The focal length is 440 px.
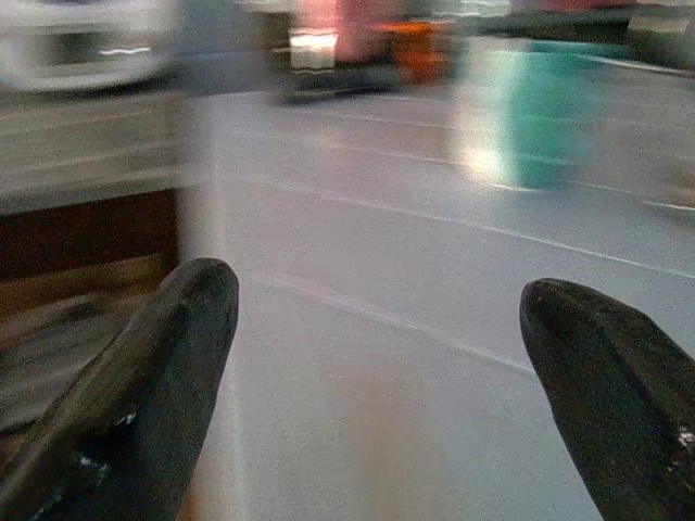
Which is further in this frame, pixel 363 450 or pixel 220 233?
pixel 220 233

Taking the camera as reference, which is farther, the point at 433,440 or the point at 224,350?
the point at 433,440

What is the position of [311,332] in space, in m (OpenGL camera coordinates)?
(-0.018, -0.032, -0.196)

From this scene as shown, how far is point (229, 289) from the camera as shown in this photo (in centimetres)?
9.8

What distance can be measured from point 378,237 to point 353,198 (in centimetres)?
6.1

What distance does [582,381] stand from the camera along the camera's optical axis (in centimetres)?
7.9

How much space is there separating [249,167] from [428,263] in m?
0.213

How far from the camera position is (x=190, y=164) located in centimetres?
40.0

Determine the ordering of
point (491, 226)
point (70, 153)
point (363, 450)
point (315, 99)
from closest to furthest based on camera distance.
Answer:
point (363, 450), point (491, 226), point (70, 153), point (315, 99)

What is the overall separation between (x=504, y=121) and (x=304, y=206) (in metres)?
0.147

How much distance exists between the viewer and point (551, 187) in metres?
0.312

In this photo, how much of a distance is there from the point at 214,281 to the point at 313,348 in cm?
10.2

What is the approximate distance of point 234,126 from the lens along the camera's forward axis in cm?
50.5

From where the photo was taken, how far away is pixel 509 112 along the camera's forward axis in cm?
29.0

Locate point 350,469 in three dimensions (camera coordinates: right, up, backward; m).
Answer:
(-0.001, -0.066, -0.139)

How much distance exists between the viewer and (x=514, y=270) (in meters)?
0.233

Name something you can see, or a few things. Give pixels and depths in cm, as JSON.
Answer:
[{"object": "mug", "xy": [542, 121], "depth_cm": 27.9}]

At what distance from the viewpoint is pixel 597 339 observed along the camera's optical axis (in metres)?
0.074
